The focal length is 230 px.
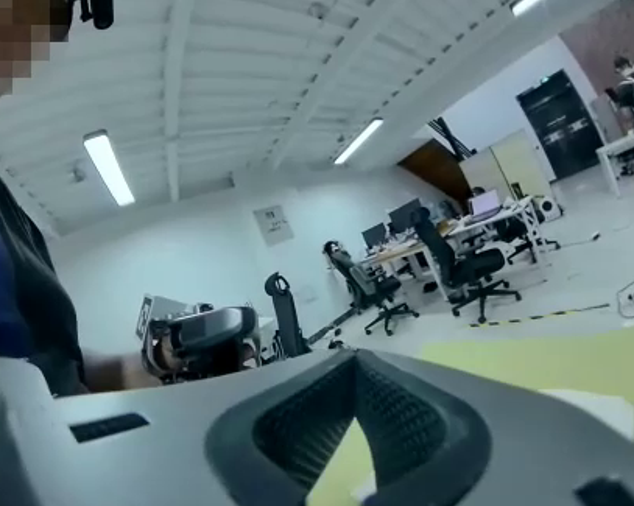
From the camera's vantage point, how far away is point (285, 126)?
9.685ft

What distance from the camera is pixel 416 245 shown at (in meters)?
2.593

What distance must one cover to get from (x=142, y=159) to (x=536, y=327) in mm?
3983

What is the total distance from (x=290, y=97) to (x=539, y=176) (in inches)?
193.55

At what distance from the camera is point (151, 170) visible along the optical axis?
2.581 metres

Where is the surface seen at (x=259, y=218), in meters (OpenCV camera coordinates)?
(-0.879, -0.513, 3.562)

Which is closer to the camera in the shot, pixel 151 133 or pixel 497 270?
pixel 497 270

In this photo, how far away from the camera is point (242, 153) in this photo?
319.2 cm

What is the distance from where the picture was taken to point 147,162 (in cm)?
239.5

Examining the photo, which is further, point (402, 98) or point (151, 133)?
point (402, 98)

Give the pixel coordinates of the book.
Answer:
[606,413]

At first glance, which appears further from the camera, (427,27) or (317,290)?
(317,290)

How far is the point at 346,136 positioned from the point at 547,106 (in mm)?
6514

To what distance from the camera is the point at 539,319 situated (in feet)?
4.021

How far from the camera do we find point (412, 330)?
2242 millimetres

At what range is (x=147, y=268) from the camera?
2.825m

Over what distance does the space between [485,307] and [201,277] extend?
10.944 feet

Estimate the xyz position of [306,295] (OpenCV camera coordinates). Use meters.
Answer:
(-0.171, 0.637, 3.579)
